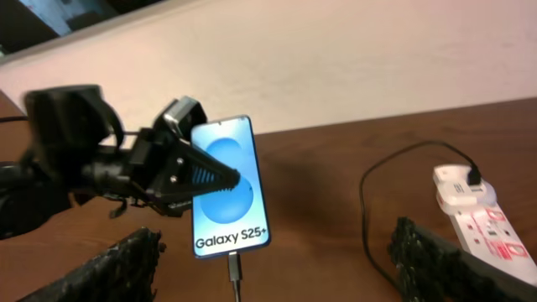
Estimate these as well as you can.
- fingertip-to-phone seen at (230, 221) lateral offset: left: 1.4 inches
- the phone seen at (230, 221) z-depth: 10.2 inches
